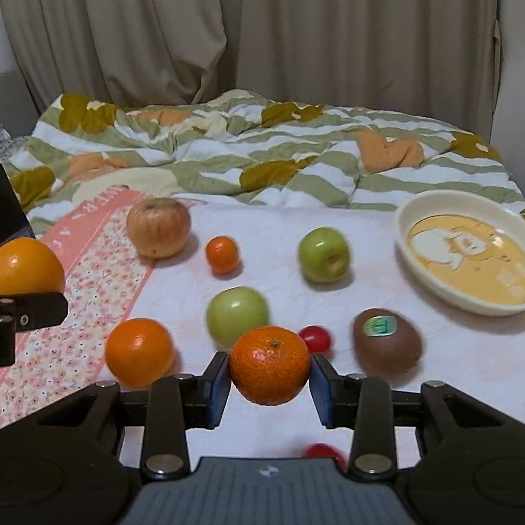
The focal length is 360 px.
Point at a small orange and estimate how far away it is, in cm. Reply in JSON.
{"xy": [268, 358], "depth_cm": 12.8}
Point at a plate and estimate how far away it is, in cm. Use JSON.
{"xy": [475, 253], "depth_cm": 36.0}
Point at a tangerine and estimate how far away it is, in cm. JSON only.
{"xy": [139, 354], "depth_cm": 25.3}
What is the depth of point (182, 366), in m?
0.288
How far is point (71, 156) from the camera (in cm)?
94.0
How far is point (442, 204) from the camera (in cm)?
40.6
